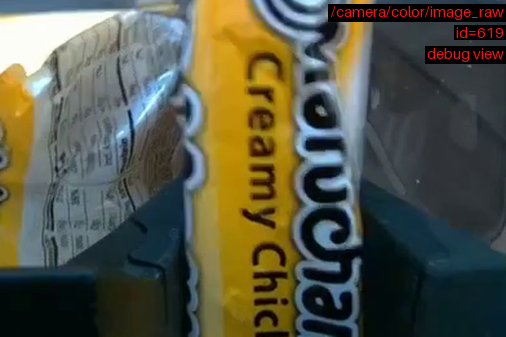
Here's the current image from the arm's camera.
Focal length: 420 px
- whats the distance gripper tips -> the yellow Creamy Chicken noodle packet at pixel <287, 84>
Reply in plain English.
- About 5.2 centimeters from the yellow Creamy Chicken noodle packet at pixel <287, 84>.
